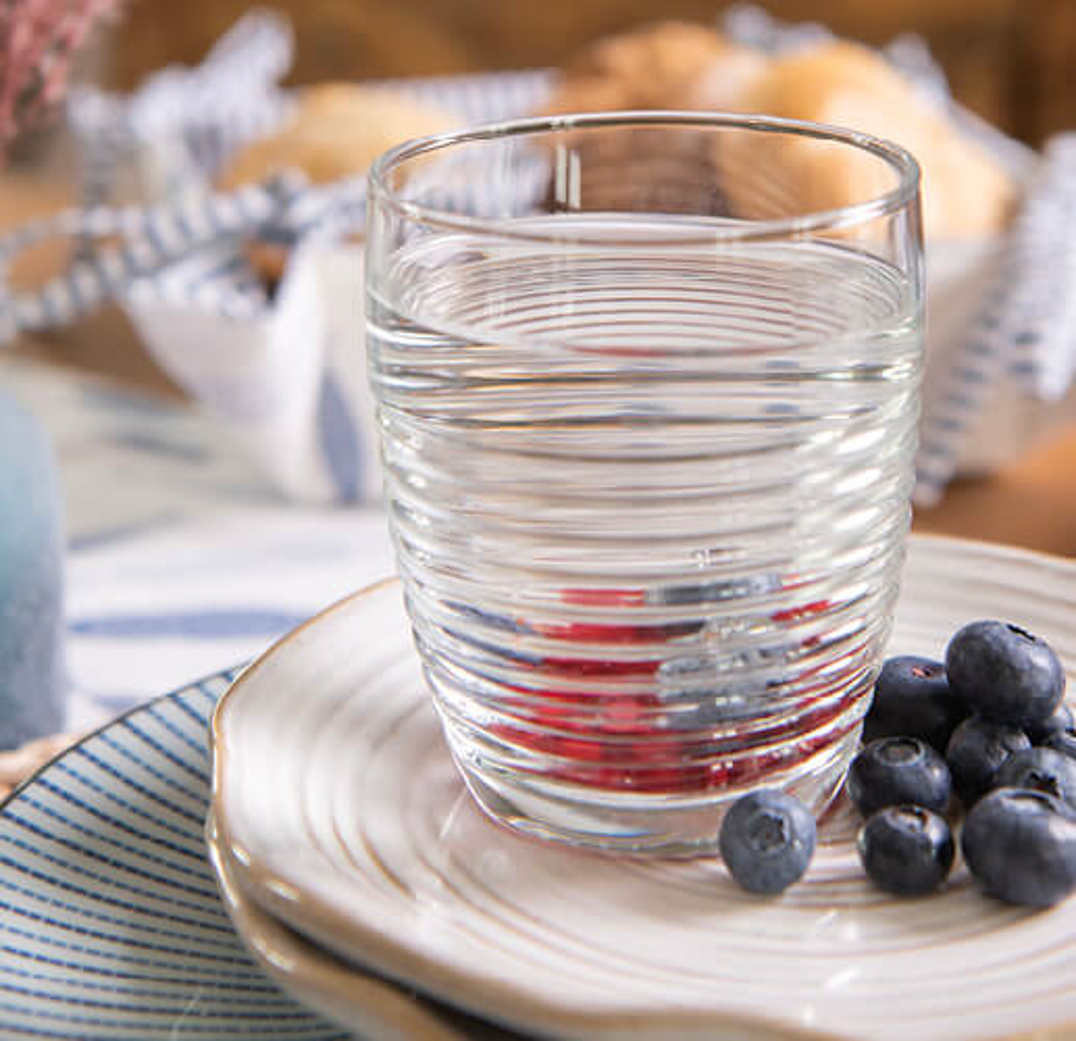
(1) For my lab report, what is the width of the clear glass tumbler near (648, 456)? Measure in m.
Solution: 0.070 m
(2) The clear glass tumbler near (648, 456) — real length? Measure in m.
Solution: 0.099 m
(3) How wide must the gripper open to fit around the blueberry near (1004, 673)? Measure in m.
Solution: 0.018 m
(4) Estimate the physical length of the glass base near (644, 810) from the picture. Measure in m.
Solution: 0.047 m
